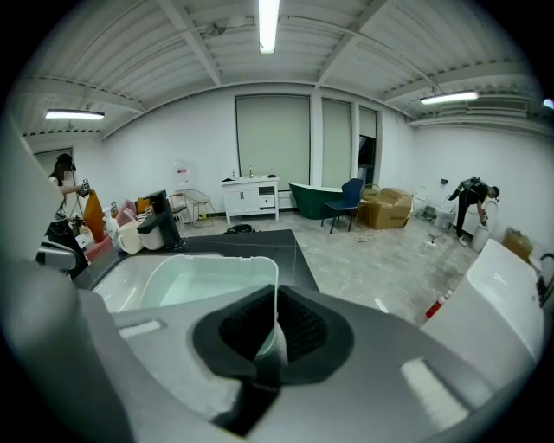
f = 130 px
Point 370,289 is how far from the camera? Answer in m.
0.953
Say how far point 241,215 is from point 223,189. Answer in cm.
74.3
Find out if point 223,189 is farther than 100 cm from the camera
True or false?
true
